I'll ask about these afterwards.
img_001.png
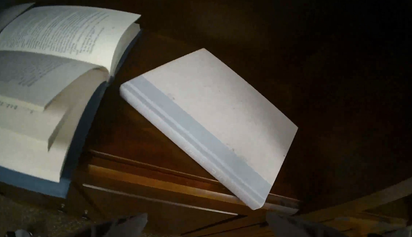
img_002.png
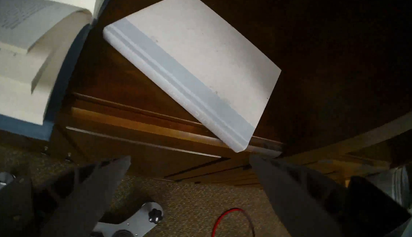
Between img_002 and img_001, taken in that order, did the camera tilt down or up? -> Up.
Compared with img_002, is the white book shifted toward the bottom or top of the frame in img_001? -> Bottom.
